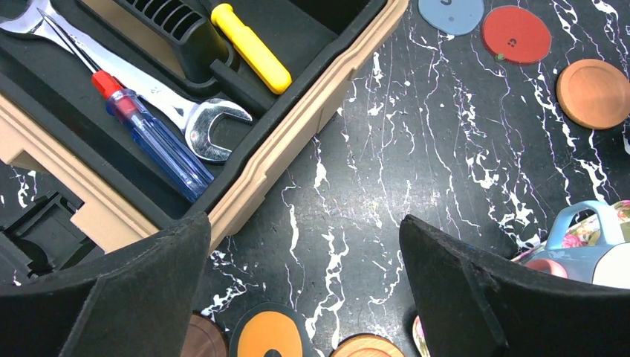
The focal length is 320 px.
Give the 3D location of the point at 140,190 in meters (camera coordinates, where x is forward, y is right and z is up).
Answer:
(0.180, -0.095, -0.005)

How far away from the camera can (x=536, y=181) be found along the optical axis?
367 millimetres

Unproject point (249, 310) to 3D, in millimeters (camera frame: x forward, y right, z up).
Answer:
(330, -61, -133)

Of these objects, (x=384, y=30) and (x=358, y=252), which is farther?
(x=358, y=252)

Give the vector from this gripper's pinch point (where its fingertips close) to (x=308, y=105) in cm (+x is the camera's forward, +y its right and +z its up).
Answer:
(4.4, 0.2, 6.3)

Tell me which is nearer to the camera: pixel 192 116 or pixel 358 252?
pixel 192 116

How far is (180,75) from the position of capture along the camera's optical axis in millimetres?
230

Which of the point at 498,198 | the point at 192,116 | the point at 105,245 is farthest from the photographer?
the point at 498,198

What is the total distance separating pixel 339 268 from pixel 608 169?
1.113 ft

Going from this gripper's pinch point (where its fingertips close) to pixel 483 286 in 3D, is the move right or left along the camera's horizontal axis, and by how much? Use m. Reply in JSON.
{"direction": "right", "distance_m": 0.046}

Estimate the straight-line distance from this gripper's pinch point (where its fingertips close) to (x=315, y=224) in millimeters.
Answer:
203

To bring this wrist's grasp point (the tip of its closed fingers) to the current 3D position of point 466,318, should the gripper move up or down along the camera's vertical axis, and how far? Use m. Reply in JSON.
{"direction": "down", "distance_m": 0.021}

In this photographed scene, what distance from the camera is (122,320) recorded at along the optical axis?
79 millimetres

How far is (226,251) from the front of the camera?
13.45 inches

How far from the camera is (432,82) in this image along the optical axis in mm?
388

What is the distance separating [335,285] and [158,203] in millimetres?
216

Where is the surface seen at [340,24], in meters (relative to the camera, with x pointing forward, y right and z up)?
(0.242, 0.024, 0.119)

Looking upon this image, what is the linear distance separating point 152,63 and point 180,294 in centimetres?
19.3

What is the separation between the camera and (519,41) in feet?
1.312

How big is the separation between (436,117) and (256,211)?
0.774ft

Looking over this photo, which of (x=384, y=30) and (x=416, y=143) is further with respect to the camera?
(x=416, y=143)

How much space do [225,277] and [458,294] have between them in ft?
0.933

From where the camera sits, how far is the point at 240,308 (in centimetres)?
33.1

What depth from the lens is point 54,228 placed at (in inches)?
8.51

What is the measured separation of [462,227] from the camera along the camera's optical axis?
13.96 inches

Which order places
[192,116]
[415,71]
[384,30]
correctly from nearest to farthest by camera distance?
[384,30] < [192,116] < [415,71]

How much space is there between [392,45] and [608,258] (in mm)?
301
